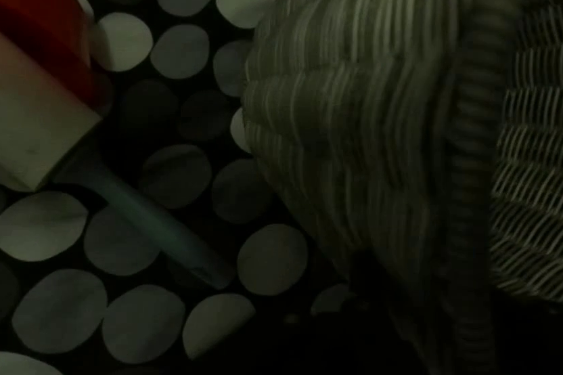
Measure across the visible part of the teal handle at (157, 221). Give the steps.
True span ≈ 12.7 cm
Opposite edges: (69, 161), (235, 274)
Apparent span = √((235 - 69)² + (274 - 161)²) = 201 px
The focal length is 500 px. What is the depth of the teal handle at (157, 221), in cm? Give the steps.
Distance from the camera = focal length · true span / apparent span = 500 · 12.7 / 201 = 31.6 cm
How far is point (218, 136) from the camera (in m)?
0.360
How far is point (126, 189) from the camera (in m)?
0.322
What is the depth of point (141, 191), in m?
0.341
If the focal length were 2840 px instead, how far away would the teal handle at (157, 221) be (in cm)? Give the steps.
Distance from the camera = focal length · true span / apparent span = 2840 · 12.7 / 201 = 179.4 cm
